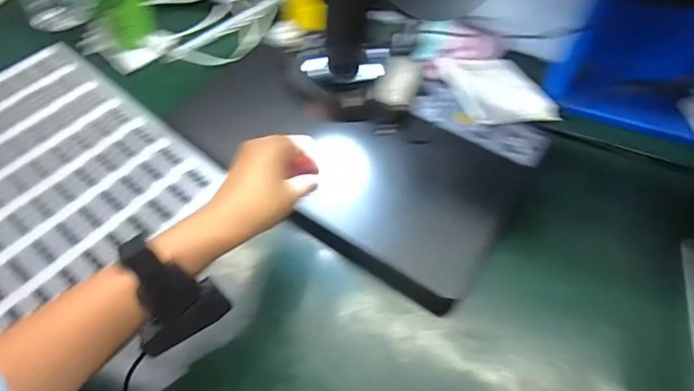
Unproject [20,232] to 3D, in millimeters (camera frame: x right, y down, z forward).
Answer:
(-323, 36, 459)

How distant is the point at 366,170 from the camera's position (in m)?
0.542

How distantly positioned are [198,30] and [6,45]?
0.318 m

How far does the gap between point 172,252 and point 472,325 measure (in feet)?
0.935

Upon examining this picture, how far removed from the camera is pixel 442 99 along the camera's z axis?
1.871 feet

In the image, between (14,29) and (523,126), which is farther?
(14,29)

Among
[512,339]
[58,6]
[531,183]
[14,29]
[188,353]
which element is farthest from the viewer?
[14,29]

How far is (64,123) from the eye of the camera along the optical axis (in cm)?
54.3

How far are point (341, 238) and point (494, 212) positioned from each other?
6.32 inches

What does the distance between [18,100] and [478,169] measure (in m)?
0.540

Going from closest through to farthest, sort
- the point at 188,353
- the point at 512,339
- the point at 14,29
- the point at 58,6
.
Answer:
1. the point at 188,353
2. the point at 512,339
3. the point at 58,6
4. the point at 14,29

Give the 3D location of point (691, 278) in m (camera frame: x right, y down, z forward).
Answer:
(0.322, 0.077, 0.479)

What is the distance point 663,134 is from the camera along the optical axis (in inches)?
22.63

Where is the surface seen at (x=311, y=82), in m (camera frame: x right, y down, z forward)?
(-0.031, -0.096, 0.410)

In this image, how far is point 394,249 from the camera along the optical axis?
0.501 meters

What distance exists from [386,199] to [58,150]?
36.7 centimetres

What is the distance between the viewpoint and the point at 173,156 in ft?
1.721

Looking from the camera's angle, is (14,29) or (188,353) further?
(14,29)

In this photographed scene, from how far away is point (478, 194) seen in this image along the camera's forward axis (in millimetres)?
524

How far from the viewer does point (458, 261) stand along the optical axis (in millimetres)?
488

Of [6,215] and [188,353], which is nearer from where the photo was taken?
[188,353]

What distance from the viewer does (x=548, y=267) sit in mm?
497

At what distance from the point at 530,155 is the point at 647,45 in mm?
165
